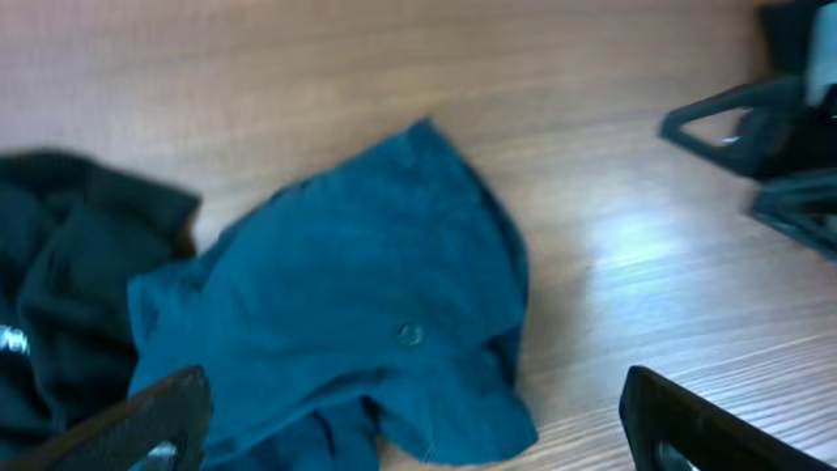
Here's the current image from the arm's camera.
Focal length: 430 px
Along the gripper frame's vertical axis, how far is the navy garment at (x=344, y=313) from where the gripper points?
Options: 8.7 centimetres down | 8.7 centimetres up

8.7 centimetres down

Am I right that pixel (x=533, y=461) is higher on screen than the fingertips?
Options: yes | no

no

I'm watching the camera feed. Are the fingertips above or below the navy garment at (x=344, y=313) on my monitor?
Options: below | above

below

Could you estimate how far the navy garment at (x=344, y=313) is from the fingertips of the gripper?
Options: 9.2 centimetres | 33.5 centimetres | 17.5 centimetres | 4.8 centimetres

17.5 centimetres

